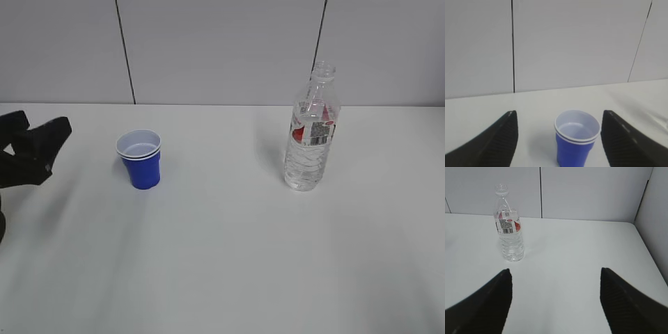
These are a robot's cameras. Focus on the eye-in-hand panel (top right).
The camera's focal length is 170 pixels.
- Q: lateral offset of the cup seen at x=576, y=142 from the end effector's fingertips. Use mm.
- 25 mm right, roughly.
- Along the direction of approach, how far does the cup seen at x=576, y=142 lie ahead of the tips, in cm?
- That'd be 9.0 cm.
